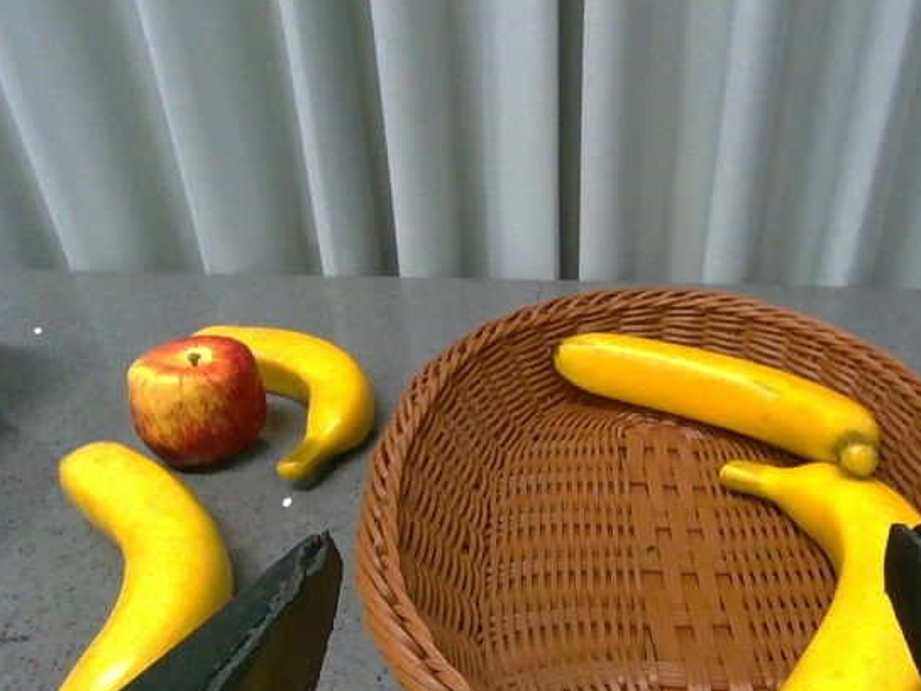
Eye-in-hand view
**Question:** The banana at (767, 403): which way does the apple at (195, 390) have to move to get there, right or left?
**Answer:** right

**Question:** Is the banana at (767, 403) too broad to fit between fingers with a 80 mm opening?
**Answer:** Nope.

